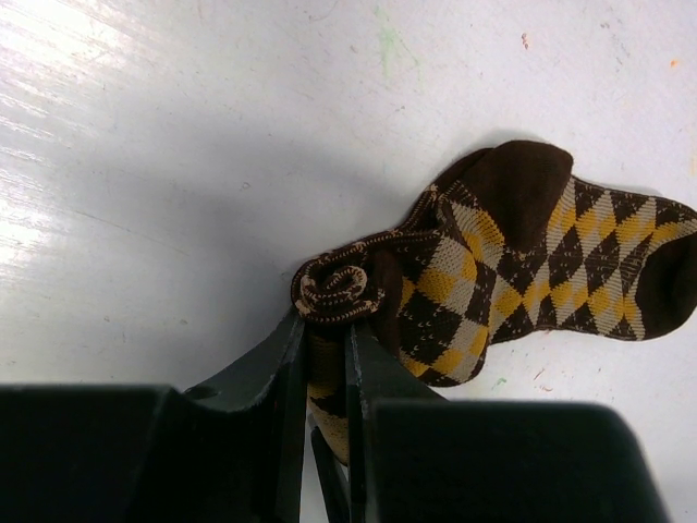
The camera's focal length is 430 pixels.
What's the depth to pixel column 382, row 21?
Answer: approximately 5.4 in
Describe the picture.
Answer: A black gripper pinches the bunched end of brown, yellow and grey argyle socks on a scuffed white surface.
In the actual world, the point located at column 545, row 256 is how far from the point located at column 338, row 286?
Answer: approximately 4.3 in
Depth-wise, which is further back, the point located at column 545, row 256 or the point located at column 338, row 286?
Answer: the point located at column 545, row 256
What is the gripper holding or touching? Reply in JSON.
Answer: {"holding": "argyle sock fabric"}
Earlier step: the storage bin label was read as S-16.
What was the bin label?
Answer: The bin label was S-16.
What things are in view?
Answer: A black gripper, patterned socks and a white surface are in view.
